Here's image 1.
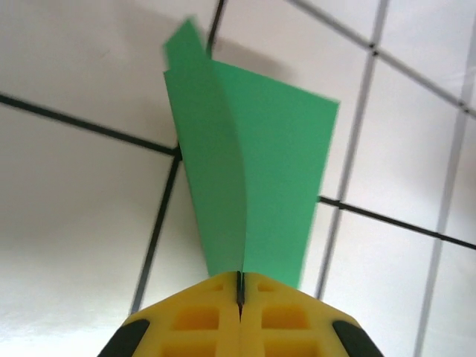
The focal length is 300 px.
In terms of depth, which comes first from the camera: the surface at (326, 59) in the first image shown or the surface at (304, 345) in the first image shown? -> surface at (304, 345) in the first image shown
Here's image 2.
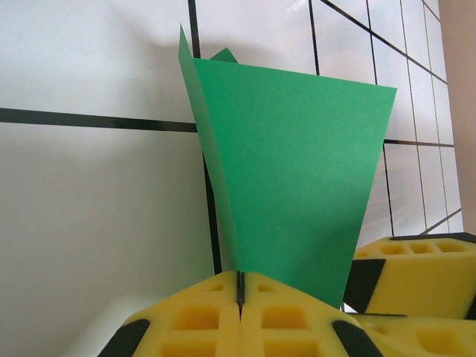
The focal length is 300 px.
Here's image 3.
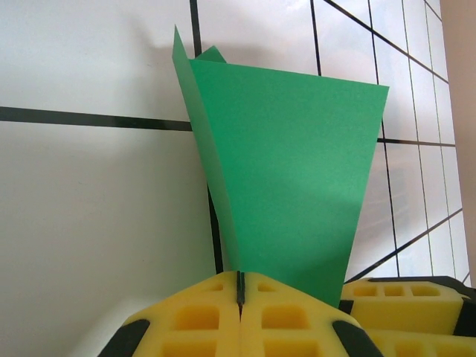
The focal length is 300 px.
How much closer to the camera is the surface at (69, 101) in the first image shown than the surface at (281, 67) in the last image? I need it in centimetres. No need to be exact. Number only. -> 5
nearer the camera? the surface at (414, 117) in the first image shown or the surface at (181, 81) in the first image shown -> surface at (181, 81) in the first image shown
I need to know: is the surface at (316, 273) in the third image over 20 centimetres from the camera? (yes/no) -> no
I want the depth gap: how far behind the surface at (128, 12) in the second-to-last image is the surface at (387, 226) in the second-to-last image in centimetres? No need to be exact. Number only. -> 15
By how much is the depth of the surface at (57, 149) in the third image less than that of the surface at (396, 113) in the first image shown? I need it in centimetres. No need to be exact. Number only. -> 11
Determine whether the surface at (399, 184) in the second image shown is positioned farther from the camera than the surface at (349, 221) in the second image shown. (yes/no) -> yes
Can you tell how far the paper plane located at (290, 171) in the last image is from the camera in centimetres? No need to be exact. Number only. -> 11
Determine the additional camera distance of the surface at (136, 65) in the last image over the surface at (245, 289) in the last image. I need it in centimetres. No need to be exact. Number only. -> 3
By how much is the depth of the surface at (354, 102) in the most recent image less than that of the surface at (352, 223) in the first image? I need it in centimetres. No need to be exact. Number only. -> 7
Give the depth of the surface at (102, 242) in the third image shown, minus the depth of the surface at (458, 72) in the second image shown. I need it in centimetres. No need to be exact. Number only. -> -41
